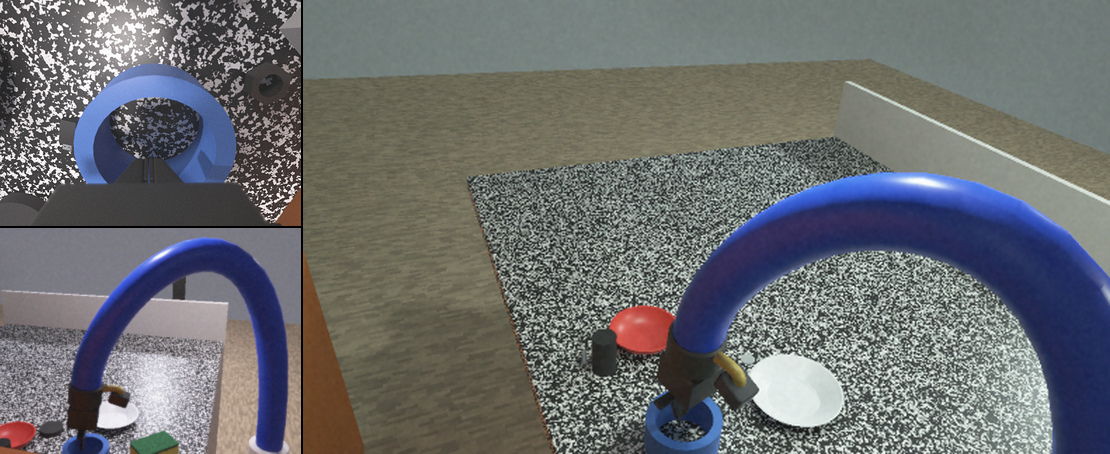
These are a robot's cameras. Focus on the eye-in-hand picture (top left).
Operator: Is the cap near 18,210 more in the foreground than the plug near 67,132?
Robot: no
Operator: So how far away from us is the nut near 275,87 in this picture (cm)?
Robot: roughly 14.6 cm
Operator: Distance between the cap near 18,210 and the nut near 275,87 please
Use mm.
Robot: roughly 251 mm
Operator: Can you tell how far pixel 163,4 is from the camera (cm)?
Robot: roughly 13.3 cm
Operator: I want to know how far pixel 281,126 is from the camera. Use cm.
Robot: roughly 16.5 cm
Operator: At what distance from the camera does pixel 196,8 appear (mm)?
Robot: roughly 134 mm
